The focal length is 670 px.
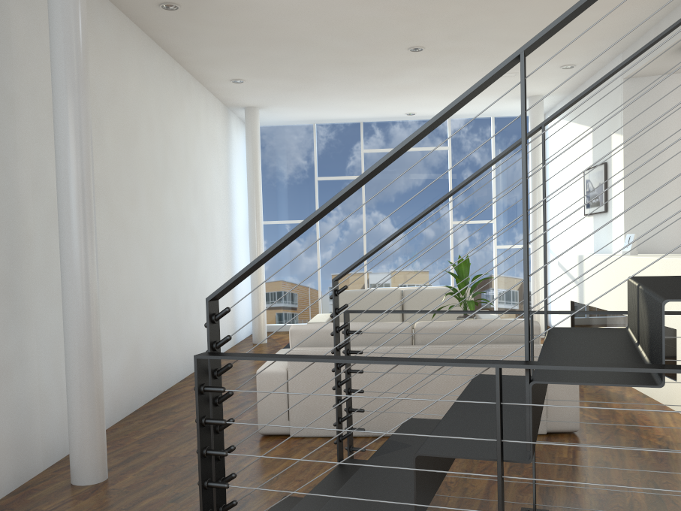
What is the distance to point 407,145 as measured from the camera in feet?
4.69

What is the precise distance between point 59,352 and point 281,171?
4.97 m

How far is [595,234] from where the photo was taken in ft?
19.4

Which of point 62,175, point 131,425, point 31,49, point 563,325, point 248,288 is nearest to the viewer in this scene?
point 62,175

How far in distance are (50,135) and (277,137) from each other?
482 centimetres

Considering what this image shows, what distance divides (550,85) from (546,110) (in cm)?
122

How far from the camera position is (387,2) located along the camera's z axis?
4.03 meters

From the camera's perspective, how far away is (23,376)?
2806mm

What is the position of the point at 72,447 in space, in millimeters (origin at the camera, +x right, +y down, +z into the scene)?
(-1108, 793, 2734)

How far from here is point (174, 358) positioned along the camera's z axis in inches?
190

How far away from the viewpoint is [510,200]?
769 centimetres

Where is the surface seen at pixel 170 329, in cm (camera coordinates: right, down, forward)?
(-121, 53, 476)

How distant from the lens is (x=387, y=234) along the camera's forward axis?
7774 millimetres

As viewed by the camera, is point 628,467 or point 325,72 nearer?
point 628,467

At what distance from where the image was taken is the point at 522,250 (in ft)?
25.2

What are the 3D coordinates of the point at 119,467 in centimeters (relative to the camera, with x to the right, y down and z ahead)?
(-99, 95, 295)

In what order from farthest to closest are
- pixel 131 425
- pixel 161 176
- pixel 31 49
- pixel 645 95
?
pixel 645 95 > pixel 161 176 > pixel 131 425 > pixel 31 49

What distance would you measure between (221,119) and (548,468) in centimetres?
481

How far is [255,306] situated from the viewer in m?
6.80

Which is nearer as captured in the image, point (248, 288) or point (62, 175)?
point (62, 175)

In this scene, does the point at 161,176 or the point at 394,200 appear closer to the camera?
the point at 161,176

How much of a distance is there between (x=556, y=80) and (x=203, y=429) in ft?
17.8

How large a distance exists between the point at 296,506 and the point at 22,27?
2.33 m
